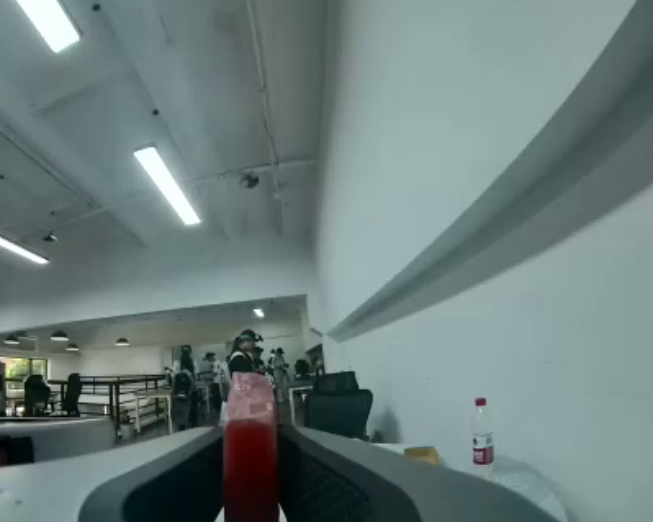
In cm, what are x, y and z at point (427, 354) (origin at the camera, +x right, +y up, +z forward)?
(53.1, -44.8, 121.1)

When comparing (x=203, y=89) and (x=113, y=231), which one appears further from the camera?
(x=113, y=231)

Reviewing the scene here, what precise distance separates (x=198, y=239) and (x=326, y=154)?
269.3cm

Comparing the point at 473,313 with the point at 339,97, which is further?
the point at 339,97

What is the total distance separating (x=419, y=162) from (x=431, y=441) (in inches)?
50.55

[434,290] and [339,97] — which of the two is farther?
[339,97]

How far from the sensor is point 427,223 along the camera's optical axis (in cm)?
89.3

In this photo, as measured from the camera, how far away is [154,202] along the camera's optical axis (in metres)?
2.836

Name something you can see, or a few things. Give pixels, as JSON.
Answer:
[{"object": "meat", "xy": [252, 473]}]

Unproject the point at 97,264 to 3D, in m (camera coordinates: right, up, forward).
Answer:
(-4.150, 0.138, 3.373)

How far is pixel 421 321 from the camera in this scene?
128.0cm

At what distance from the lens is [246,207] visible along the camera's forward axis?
3.189 meters

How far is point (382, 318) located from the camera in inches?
70.42

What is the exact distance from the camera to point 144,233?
10.969 feet

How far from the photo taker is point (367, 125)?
1.275m

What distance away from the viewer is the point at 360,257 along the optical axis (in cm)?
166.1

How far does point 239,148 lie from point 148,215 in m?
1.912

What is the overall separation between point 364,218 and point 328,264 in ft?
4.268
